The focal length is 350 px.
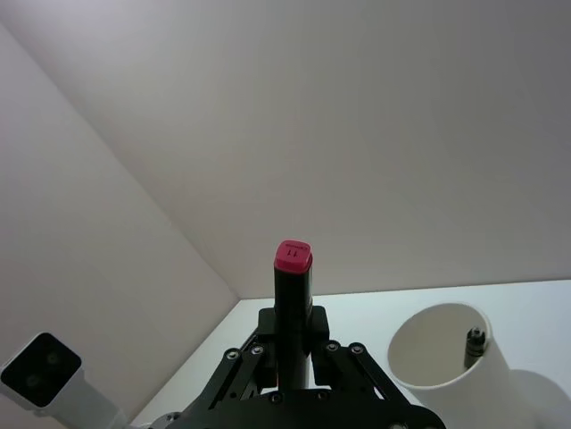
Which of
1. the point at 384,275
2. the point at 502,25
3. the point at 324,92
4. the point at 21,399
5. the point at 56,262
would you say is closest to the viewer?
the point at 21,399

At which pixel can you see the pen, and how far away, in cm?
(293, 296), 14.5 cm

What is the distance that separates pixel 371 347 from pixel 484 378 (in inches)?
10.14

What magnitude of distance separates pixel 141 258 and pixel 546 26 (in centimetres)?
78.4

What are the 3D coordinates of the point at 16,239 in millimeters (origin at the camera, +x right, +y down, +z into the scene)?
(-503, 47, 658)

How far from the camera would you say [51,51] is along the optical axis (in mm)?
733

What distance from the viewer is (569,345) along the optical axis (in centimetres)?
34.0

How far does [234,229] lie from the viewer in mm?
776

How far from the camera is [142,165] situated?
0.84 metres

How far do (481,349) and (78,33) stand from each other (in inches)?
29.98

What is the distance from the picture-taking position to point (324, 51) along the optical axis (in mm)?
390

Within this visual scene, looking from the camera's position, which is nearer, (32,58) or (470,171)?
(470,171)

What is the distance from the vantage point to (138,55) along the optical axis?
1.859 feet

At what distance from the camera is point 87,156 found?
2.501 ft

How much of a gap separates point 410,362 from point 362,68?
0.30 meters

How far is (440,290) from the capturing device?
1.676ft

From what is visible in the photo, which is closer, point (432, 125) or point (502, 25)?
point (502, 25)

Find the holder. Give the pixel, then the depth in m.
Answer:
[446, 358], 0.323 m

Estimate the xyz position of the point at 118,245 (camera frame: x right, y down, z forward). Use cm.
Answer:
(-36.3, 6.7, 77.1)
